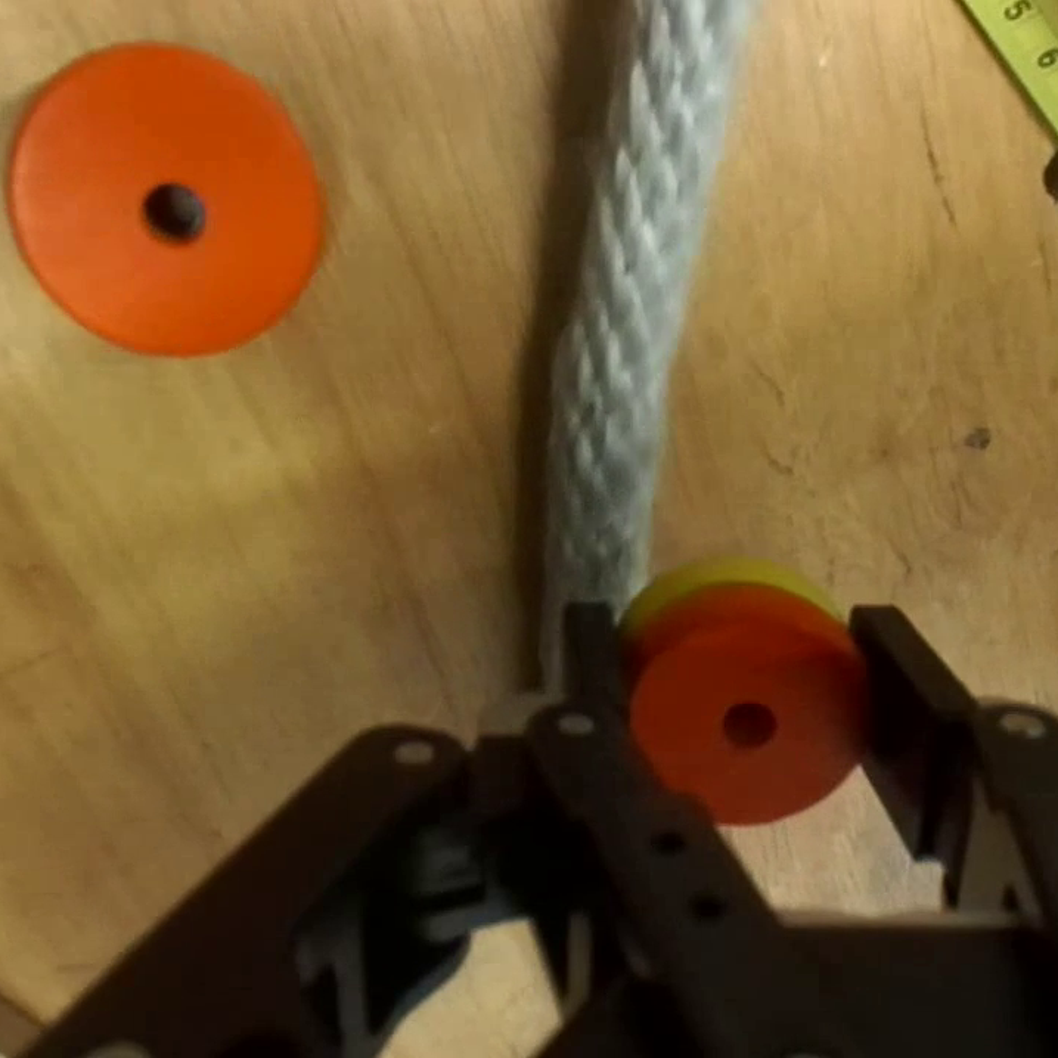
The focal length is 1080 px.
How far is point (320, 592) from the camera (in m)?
0.179
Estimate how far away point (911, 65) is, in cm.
17.0
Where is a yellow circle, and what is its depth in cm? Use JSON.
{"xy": [729, 571], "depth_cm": 15.8}
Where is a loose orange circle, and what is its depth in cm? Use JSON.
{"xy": [167, 298], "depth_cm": 13.5}
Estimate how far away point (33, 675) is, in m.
0.171
